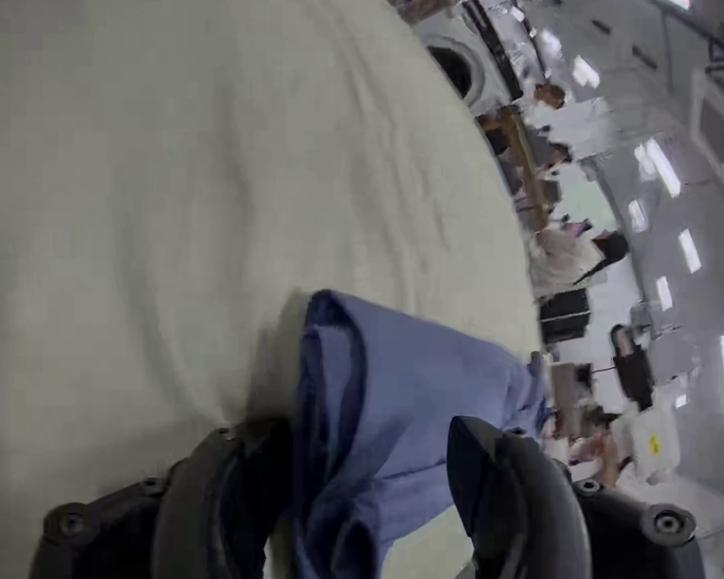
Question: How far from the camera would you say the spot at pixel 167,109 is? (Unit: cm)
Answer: 7.2

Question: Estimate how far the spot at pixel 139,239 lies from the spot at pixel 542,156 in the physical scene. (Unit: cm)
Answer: 237.6

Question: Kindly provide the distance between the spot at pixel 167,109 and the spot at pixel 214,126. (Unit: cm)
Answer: 2.0

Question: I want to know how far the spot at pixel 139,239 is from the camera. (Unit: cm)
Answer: 6.5

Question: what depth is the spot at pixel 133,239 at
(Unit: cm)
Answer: 6.3

